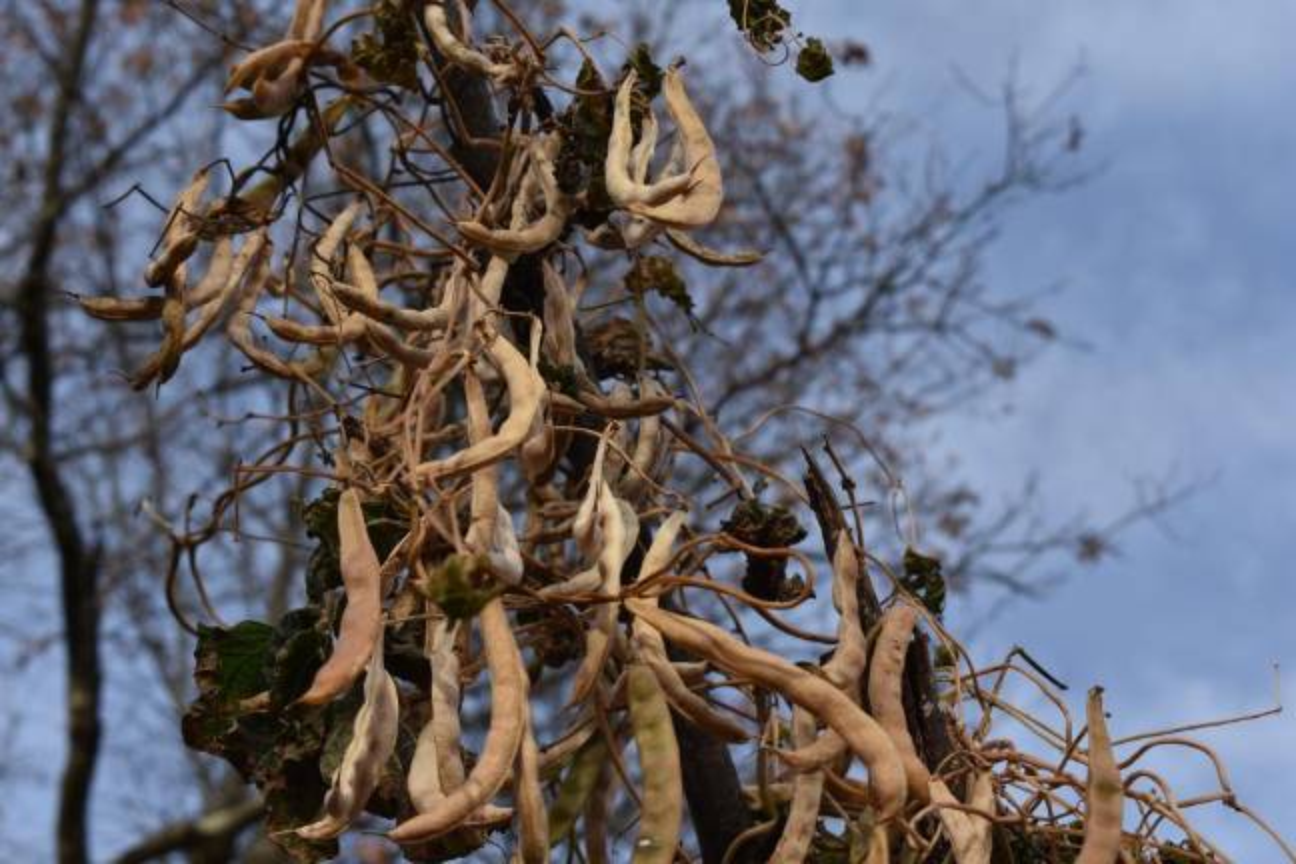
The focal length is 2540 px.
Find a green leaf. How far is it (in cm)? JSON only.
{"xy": [299, 655], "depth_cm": 104.3}
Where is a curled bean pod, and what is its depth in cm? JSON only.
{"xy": [797, 695], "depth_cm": 94.7}
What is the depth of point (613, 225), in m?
1.15
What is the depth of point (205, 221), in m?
1.15
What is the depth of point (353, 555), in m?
0.95
